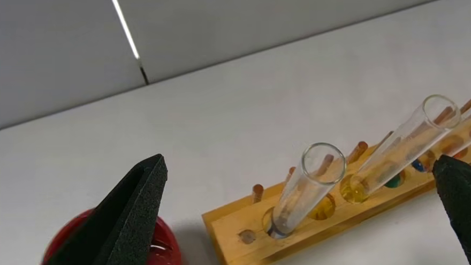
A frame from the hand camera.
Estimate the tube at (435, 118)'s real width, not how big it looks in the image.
1.9 centimeters
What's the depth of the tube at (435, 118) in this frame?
15.3 centimeters
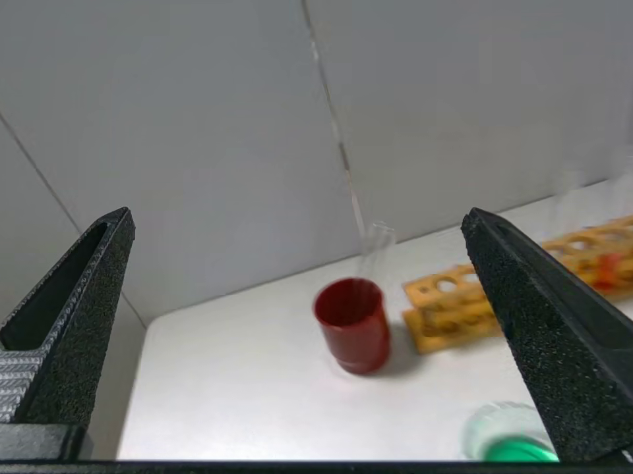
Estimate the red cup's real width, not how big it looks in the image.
7.1 centimeters
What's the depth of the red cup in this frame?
53.5 centimeters
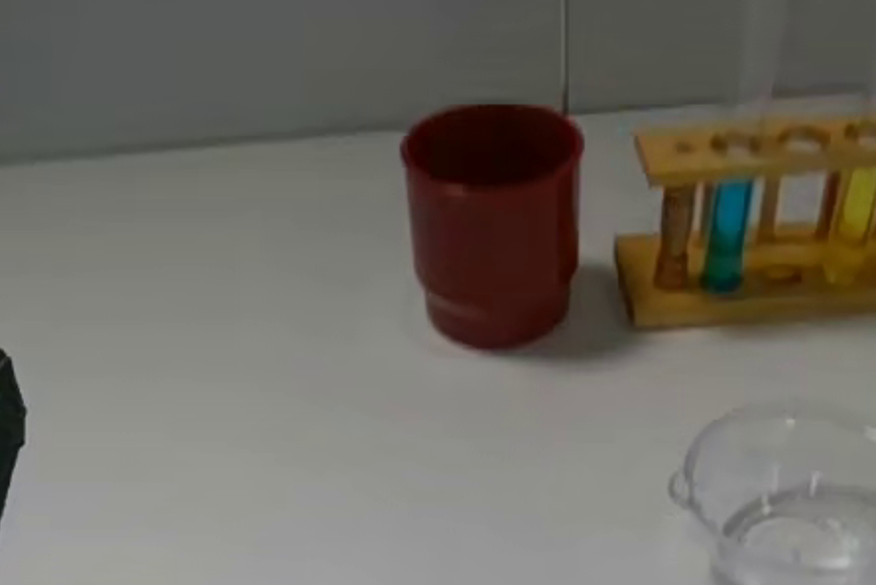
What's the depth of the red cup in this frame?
60.3 centimeters
